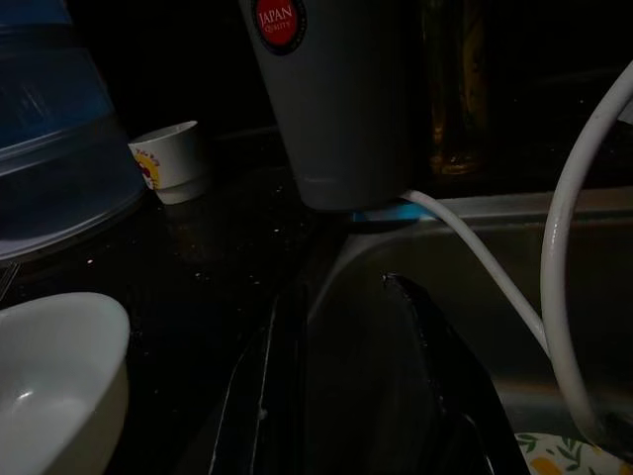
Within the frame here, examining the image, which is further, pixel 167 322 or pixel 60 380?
pixel 167 322

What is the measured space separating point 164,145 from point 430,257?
0.32 meters

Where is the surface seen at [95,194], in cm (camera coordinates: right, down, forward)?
(-26.5, -4.1, 47.6)

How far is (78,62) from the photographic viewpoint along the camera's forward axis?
1.540 feet

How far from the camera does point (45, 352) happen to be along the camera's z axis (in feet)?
0.68

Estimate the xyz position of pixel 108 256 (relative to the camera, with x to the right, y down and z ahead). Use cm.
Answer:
(-20.4, 2.7, 38.9)

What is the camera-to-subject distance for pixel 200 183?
482mm

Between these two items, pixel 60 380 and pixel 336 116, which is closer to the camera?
pixel 60 380

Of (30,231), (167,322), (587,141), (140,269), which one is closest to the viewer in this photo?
(587,141)

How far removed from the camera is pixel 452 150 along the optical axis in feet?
1.13

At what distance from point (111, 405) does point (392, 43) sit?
278mm

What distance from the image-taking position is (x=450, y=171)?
353 mm

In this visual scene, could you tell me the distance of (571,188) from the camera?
0.543 feet

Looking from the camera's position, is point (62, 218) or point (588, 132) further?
point (62, 218)

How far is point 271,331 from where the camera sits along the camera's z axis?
80 millimetres

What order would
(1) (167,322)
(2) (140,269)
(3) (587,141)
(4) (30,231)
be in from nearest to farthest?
(3) (587,141) → (1) (167,322) → (2) (140,269) → (4) (30,231)

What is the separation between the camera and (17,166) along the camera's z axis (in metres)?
0.41

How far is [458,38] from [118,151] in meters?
0.41

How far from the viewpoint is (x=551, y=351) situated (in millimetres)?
161

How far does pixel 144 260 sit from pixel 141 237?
0.203 ft

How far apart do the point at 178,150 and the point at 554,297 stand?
1.338ft

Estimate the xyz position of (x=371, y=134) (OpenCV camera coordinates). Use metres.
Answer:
(0.043, -0.073, 0.309)

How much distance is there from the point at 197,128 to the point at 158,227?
134 millimetres
